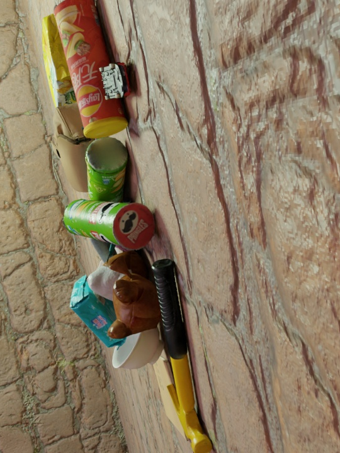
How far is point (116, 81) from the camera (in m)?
0.802
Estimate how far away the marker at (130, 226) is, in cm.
107.3
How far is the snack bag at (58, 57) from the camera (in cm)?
136.2
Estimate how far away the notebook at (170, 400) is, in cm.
115.8
